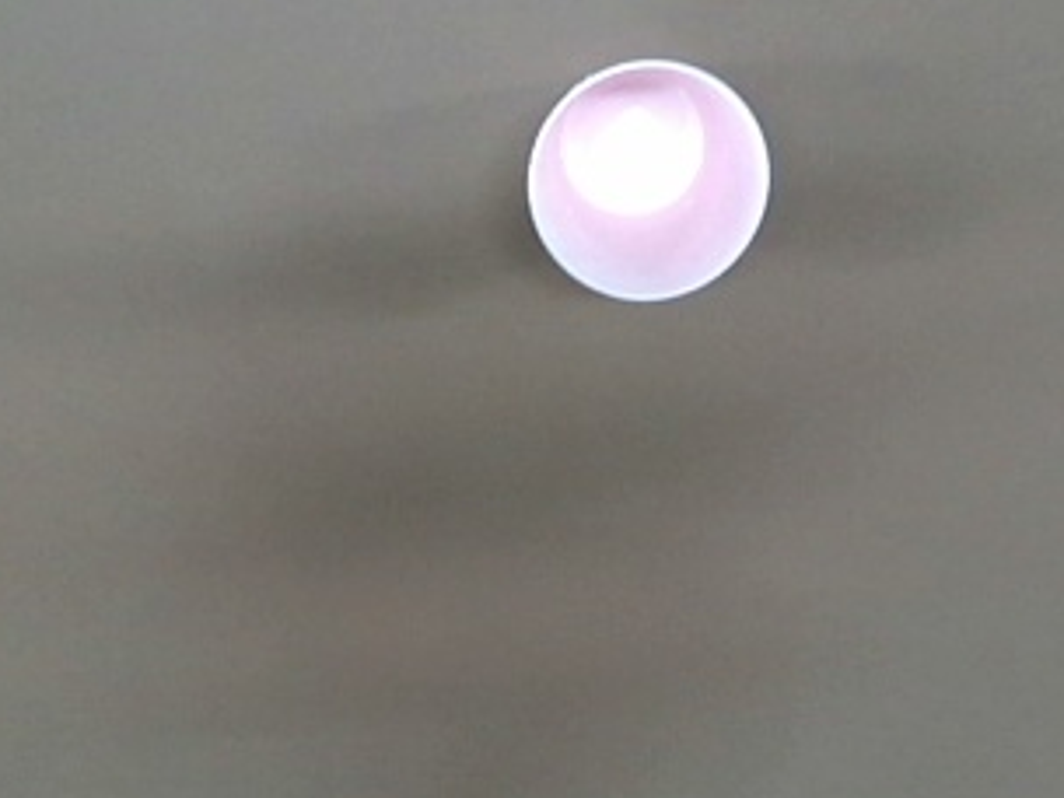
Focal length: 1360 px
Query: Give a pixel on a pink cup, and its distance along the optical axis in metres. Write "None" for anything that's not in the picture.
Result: <645, 183>, 0.509 m
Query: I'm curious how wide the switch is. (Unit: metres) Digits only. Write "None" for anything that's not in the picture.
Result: None
